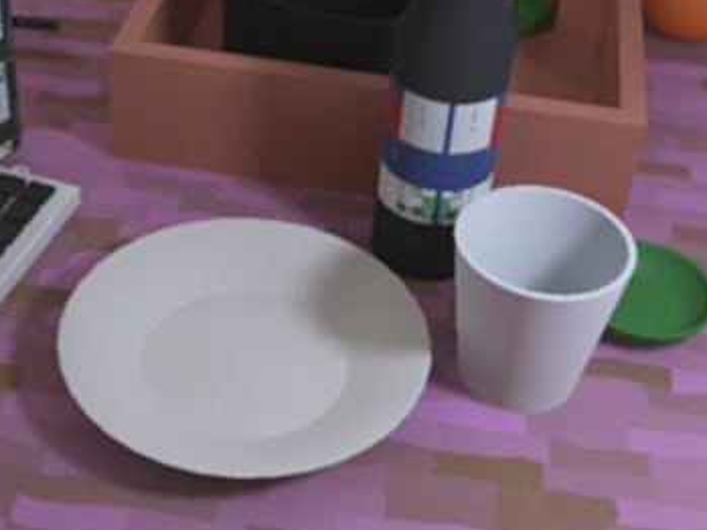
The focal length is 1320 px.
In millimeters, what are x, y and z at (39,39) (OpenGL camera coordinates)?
(-212, 153, -880)

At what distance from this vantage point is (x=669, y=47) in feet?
3.071

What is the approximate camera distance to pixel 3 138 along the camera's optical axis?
758 mm

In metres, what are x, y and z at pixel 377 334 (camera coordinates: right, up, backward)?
(0.012, -0.035, -0.669)

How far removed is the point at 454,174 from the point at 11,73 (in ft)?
0.864

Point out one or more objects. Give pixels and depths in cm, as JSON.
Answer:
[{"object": "cup", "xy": [521, 328], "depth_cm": 60.6}]

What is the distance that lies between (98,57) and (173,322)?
26.8cm

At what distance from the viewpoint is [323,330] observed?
679 mm

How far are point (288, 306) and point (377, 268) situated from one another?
5.1 centimetres

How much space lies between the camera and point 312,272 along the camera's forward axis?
70.0cm

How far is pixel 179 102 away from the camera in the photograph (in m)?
0.752

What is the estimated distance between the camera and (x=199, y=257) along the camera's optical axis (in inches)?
27.54

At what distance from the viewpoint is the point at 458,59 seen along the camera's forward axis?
0.632 meters

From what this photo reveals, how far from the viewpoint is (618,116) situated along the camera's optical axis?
2.378 feet
